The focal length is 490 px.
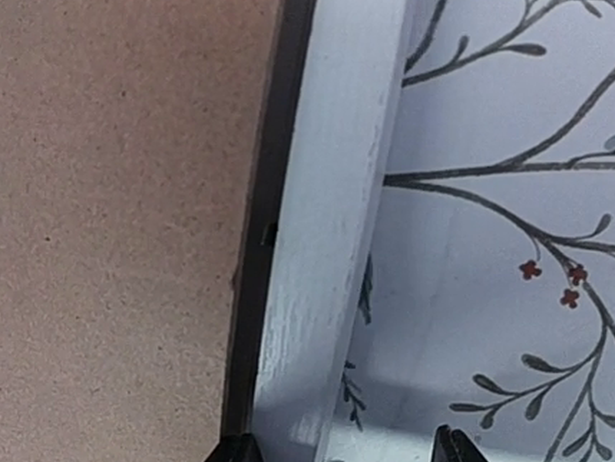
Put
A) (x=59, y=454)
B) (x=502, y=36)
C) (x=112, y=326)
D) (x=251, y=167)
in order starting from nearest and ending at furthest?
1. (x=502, y=36)
2. (x=251, y=167)
3. (x=112, y=326)
4. (x=59, y=454)

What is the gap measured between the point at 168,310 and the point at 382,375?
0.172ft

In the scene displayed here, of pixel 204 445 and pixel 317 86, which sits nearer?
pixel 317 86

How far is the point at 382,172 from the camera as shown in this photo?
0.298ft

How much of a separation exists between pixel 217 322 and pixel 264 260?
20 mm

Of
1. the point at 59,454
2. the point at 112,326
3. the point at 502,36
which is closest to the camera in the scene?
the point at 502,36

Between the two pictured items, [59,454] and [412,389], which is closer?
[412,389]

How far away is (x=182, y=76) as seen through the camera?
101 millimetres

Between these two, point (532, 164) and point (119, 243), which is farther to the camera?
point (119, 243)

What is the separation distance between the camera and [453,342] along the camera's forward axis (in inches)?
3.79

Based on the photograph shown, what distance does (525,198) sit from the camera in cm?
8.6

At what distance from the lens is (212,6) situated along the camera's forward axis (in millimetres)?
96

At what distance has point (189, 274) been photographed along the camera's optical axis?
11.1 centimetres

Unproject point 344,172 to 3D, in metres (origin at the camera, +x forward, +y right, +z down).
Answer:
(0.088, 0.007, -0.010)

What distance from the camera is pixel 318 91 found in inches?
3.37

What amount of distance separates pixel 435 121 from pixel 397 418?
65mm

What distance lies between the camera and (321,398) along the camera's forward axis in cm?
9.7

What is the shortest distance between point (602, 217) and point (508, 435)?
0.172ft

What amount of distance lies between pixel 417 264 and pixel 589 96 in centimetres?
4.7

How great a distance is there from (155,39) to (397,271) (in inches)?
2.89

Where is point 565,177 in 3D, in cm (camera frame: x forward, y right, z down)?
(8.3, 4.9, -1.0)

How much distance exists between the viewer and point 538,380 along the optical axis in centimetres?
9.3

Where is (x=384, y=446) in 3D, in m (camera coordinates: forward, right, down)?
(0.106, 0.018, 0.051)
